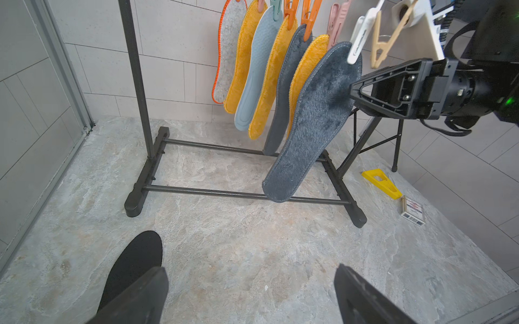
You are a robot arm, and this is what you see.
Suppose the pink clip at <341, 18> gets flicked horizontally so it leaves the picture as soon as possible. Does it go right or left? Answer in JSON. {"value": "right"}
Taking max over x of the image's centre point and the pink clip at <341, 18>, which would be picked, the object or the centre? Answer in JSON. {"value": "the object"}
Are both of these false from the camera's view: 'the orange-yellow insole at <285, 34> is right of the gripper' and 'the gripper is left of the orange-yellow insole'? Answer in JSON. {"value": "no"}
